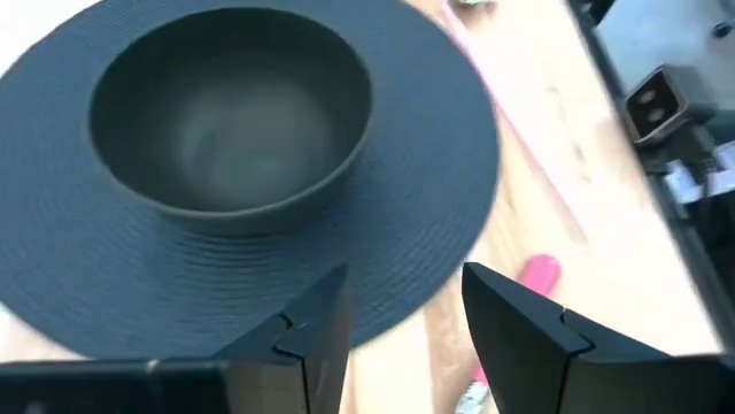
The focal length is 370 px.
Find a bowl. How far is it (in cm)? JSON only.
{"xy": [231, 108], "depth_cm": 25.4}
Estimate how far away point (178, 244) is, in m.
0.229
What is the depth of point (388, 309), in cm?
22.0
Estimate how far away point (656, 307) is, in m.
0.237
